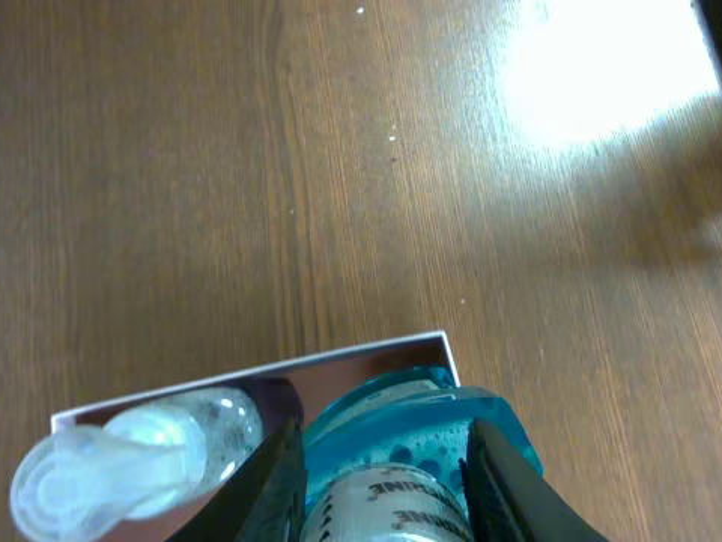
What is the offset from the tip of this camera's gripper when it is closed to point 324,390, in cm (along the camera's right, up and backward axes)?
(-2.3, -2.4, -14.4)

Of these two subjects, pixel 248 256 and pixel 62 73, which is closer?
pixel 248 256

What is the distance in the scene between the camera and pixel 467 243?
1.063 ft

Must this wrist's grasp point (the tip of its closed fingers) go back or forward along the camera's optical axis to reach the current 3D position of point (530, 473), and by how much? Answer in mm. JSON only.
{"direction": "back", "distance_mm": 26}

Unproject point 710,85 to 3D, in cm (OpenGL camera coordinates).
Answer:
(24.6, 13.1, -32.6)

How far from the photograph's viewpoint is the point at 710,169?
31.4 centimetres

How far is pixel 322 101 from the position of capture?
1.168 feet

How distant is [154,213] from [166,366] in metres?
0.11

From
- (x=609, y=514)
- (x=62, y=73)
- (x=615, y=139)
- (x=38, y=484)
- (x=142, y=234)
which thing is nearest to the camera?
(x=38, y=484)

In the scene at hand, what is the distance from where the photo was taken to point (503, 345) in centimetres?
30.8

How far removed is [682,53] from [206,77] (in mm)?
347

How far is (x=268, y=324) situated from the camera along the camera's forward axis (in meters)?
0.33

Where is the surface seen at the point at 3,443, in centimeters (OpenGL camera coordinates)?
(-23.6, -11.4, -33.5)

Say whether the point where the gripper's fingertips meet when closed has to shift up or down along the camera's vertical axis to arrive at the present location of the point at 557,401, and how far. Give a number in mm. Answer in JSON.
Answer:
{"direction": "down", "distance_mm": 48}

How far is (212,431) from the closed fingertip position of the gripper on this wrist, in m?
0.14

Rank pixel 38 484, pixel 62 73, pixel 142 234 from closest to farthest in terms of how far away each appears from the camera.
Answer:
pixel 38 484
pixel 142 234
pixel 62 73

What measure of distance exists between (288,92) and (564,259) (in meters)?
0.23

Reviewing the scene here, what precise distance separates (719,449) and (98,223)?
0.44 meters

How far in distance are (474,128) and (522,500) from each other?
0.31 meters

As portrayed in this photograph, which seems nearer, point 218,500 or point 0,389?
point 218,500

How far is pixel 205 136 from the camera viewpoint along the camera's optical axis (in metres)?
0.36

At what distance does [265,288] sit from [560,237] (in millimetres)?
200

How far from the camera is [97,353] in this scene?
1.113 feet

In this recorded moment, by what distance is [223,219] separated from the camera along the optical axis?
13.68 inches

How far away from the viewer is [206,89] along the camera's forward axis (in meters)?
0.37

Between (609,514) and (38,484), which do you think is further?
(609,514)

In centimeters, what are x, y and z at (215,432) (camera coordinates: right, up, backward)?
(-6.3, -7.1, -21.7)
